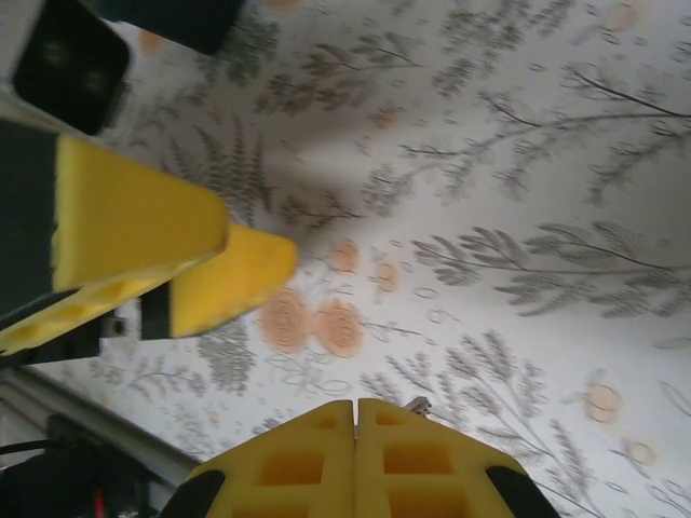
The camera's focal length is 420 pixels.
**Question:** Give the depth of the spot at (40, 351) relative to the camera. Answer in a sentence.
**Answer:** The spot at (40, 351) has a depth from the camera of 14cm.

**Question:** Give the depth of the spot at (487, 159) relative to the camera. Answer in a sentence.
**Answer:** The spot at (487, 159) has a depth from the camera of 17cm.

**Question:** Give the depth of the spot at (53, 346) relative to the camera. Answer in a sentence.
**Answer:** The spot at (53, 346) has a depth from the camera of 14cm.

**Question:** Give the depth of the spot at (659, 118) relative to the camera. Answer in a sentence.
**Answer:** The spot at (659, 118) has a depth from the camera of 14cm.

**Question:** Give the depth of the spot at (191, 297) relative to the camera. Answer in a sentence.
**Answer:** The spot at (191, 297) has a depth from the camera of 18cm.

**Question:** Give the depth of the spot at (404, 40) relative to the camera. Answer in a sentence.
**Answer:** The spot at (404, 40) has a depth from the camera of 19cm.

